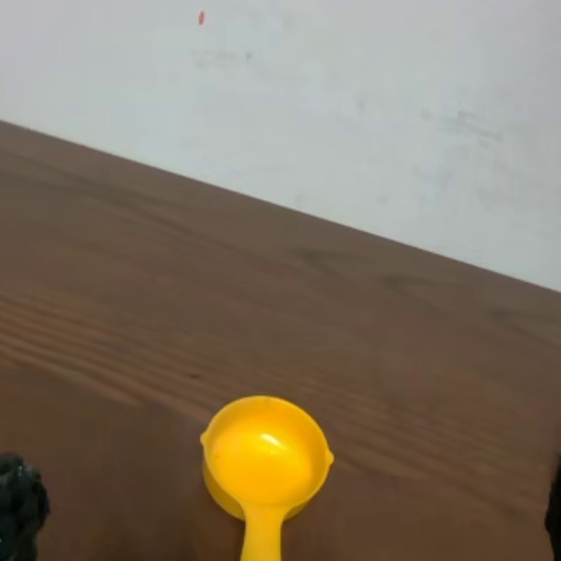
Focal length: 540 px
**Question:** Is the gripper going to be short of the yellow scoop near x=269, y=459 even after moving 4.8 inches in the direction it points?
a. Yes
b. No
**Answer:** a. Yes

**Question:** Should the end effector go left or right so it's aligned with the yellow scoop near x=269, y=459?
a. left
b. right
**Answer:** a. left

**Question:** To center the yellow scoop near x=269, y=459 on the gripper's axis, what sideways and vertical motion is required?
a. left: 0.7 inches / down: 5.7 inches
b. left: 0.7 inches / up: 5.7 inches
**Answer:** a. left: 0.7 inches / down: 5.7 inches

